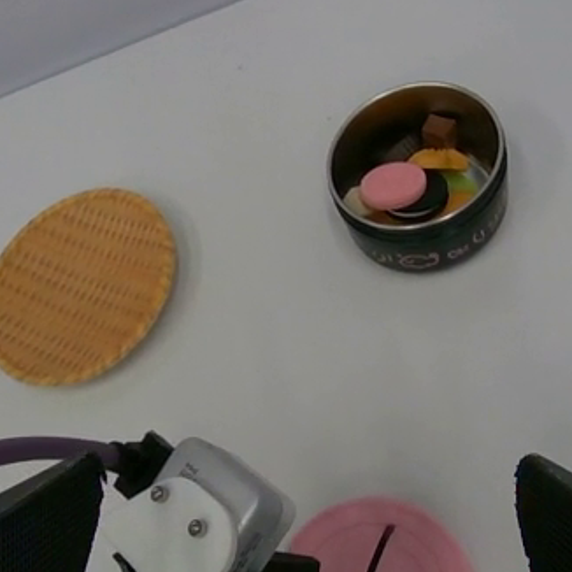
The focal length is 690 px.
check: width of the pink cookie at (392, 185) < 3 inches? -> yes
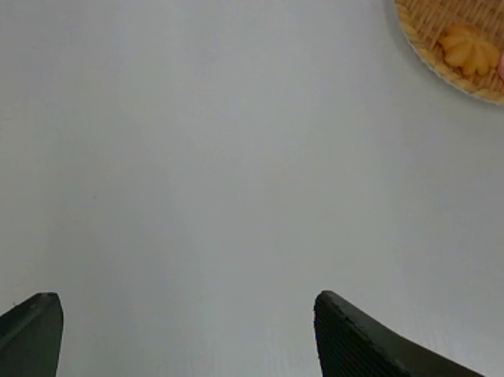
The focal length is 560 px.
check: width of the food at (471, 52) < 0.95 inches? -> no
